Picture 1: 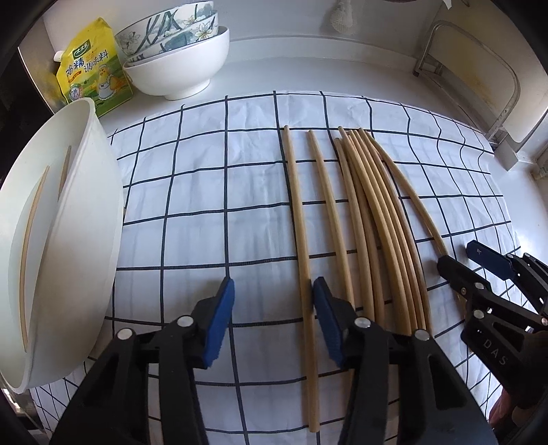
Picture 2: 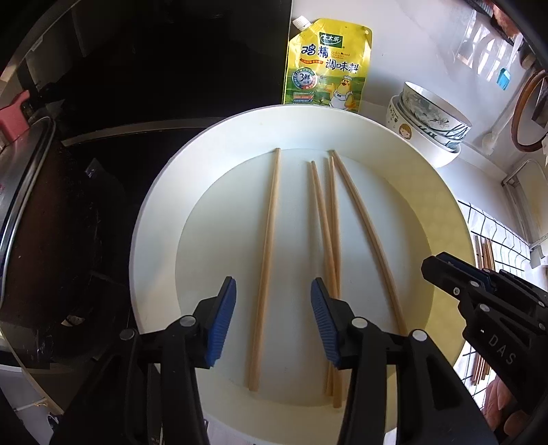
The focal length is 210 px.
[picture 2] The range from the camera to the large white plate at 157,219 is 0.142 meters.
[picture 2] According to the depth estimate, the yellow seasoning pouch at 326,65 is 0.233 meters from the camera.
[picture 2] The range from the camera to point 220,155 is 0.191 meters.
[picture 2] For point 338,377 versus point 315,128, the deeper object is point 315,128.
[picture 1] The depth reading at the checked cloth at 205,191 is 0.153 meters.
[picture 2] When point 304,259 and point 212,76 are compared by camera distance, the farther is point 212,76.
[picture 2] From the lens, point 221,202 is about 0.197 meters away.
